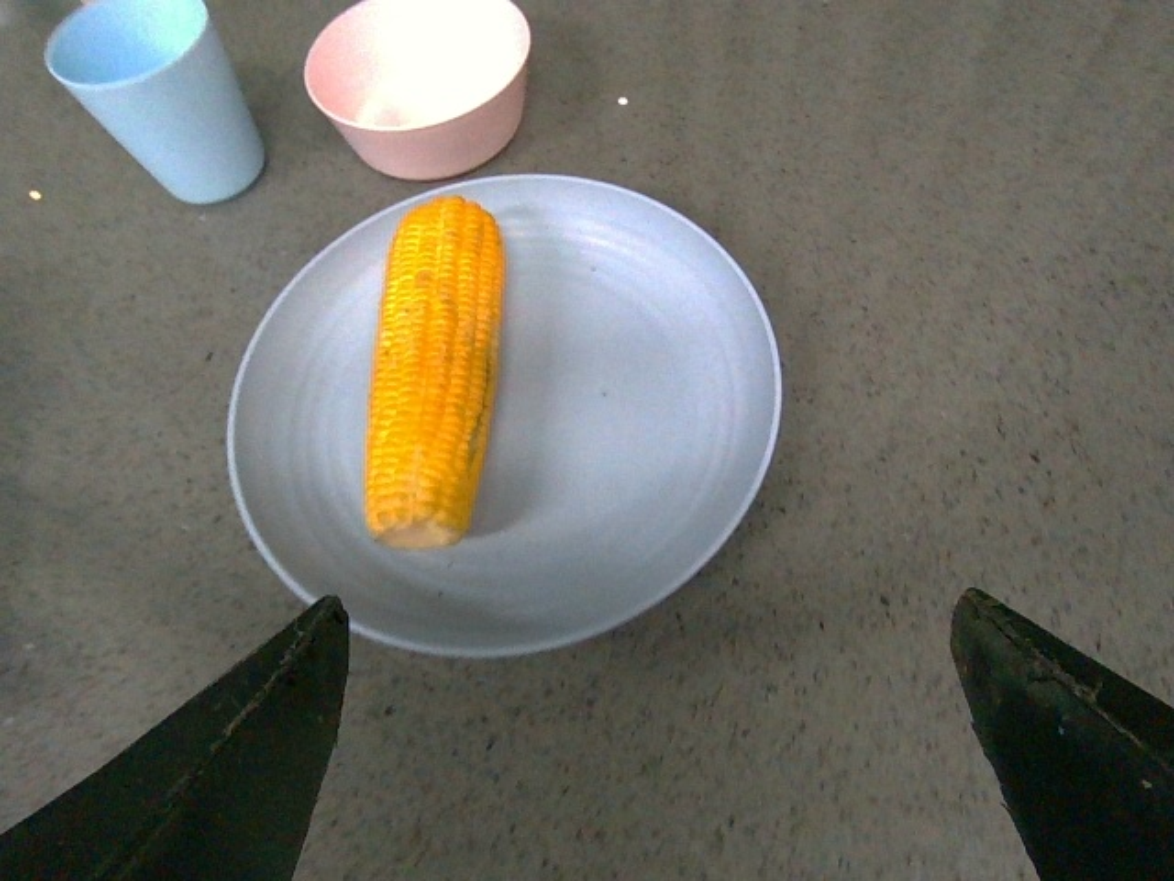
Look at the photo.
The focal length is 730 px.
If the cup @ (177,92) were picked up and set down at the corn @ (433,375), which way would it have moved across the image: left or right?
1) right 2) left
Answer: 1
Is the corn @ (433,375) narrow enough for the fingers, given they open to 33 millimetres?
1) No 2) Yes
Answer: 1
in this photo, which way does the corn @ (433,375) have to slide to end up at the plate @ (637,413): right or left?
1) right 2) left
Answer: 1
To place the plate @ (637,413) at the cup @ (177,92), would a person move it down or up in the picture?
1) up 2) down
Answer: 1
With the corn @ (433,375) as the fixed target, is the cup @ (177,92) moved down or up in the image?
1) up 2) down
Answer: 2
